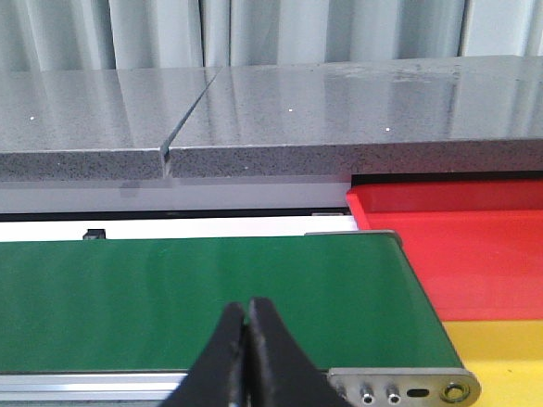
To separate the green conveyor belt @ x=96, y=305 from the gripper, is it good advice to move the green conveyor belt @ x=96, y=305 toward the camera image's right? No
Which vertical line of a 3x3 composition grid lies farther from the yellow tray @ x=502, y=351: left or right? Left
